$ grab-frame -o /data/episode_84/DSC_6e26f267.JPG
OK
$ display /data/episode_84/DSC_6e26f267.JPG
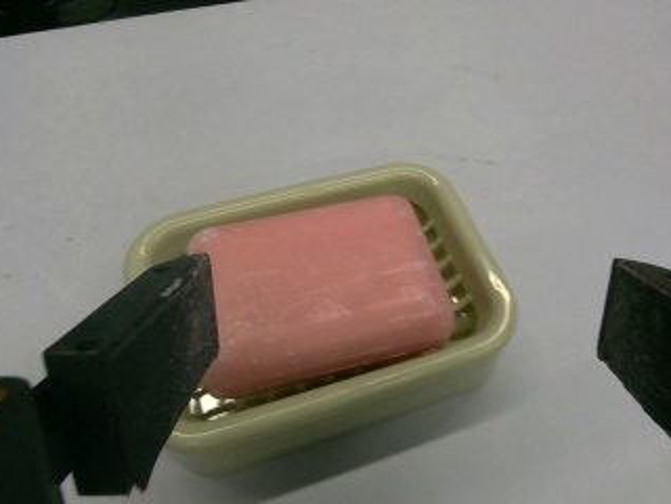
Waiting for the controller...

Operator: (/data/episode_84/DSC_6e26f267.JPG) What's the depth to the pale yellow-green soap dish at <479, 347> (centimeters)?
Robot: 13.8
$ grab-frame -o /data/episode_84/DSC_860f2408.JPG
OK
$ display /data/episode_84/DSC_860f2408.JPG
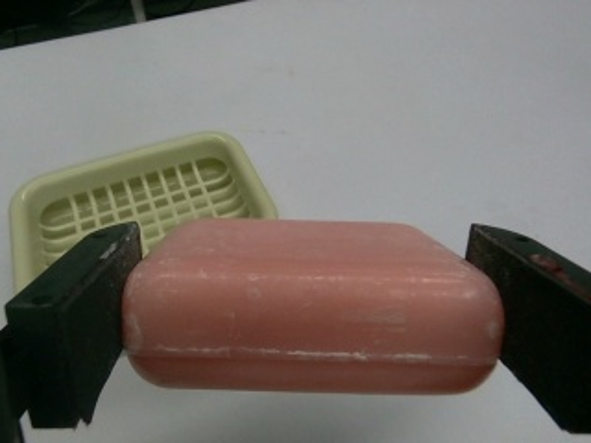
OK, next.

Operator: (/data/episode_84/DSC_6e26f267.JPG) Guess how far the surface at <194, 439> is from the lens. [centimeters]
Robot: 12.7
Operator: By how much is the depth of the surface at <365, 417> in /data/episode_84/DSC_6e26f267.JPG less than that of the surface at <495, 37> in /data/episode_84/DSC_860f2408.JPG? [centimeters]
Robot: 22.4
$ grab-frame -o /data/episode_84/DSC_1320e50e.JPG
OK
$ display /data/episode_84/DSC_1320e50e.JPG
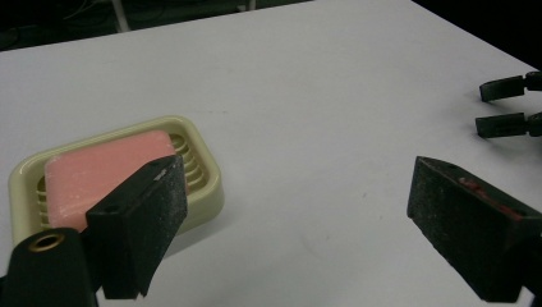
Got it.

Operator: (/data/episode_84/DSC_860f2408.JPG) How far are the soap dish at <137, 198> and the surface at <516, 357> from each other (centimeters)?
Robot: 19.3
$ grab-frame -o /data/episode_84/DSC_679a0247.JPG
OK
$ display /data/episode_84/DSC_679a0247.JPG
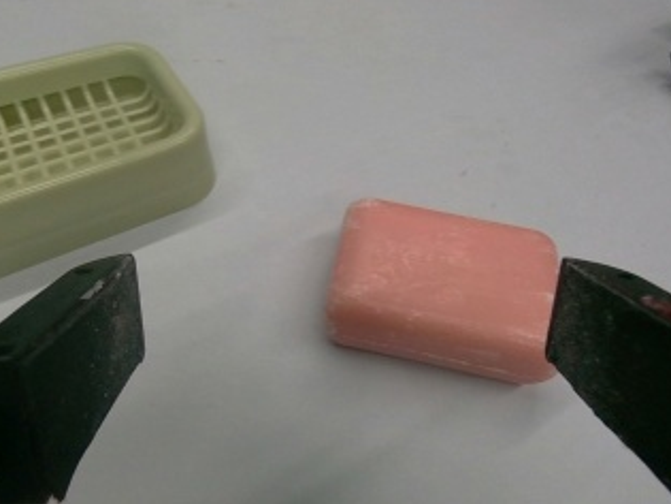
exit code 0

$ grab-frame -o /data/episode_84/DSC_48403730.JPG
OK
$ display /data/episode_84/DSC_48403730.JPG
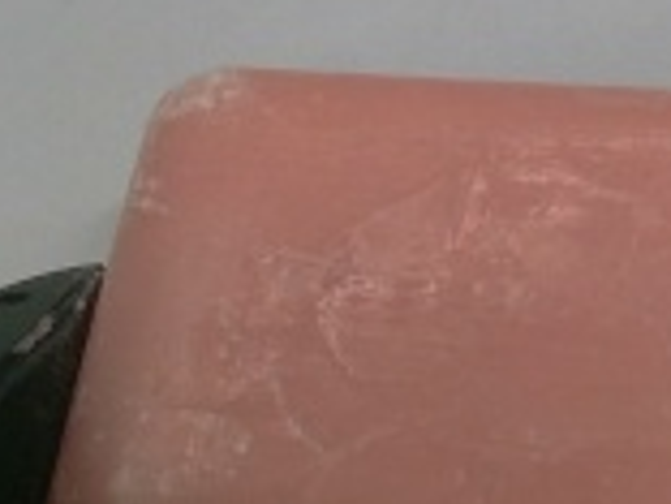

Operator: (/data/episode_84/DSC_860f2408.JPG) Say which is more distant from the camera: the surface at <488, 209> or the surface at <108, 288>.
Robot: surface at <488, 209>
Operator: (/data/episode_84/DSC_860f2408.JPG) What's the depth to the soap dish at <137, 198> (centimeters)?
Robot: 21.6
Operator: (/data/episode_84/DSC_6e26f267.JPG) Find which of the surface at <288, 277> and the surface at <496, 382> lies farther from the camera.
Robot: surface at <496, 382>
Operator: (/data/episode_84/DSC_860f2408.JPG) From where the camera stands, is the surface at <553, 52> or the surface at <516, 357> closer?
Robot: surface at <516, 357>
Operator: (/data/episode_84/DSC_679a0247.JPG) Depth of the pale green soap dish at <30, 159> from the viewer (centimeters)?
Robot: 18.1
